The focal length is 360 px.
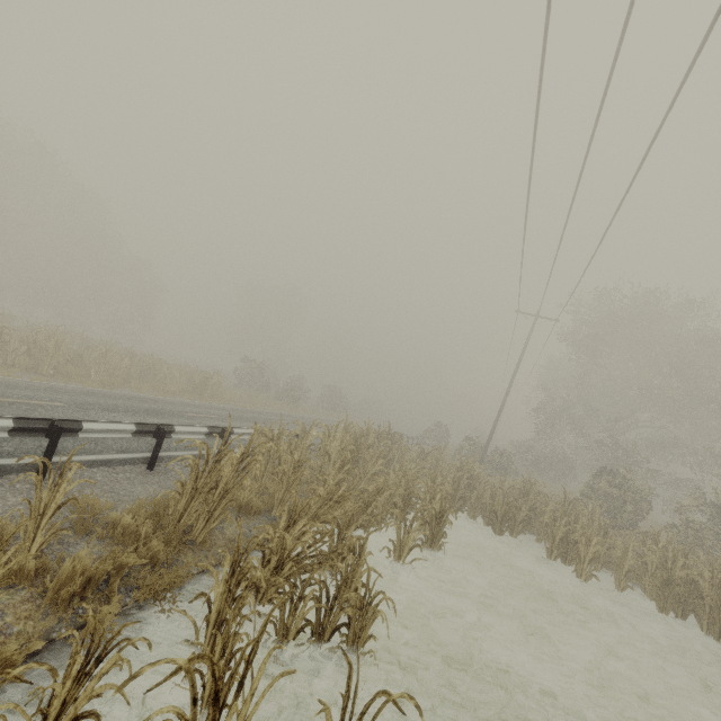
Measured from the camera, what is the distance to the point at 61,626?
3.42 metres

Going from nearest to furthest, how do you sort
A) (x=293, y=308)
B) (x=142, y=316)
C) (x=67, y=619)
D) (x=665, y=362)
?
(x=67, y=619), (x=665, y=362), (x=142, y=316), (x=293, y=308)

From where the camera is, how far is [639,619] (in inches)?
349

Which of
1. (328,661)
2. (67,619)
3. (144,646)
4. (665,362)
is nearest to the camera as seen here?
(67,619)

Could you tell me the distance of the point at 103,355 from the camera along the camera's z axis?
1655 centimetres

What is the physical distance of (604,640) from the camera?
25.0ft

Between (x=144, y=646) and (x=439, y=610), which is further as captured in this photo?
(x=439, y=610)

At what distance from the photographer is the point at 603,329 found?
88.9 ft

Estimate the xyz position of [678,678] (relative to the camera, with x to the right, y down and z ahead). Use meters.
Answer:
(6.10, 6.10, 6.91)

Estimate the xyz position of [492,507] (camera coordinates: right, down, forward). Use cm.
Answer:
(456, 507, 1242)

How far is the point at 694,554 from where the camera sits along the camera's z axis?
11125 millimetres

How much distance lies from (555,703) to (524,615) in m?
2.58

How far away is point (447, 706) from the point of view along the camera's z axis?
470 cm

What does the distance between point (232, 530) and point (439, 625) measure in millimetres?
4110

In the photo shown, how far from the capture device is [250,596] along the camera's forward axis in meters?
3.55

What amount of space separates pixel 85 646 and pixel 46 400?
8.55 meters

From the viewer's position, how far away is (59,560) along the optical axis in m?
3.97

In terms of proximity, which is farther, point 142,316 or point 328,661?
point 142,316

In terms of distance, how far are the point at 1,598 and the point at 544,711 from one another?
6.84m

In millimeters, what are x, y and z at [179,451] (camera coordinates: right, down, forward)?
(-4506, 2260, 8984)

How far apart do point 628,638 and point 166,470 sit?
10.7 m

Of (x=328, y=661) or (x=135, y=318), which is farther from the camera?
(x=135, y=318)
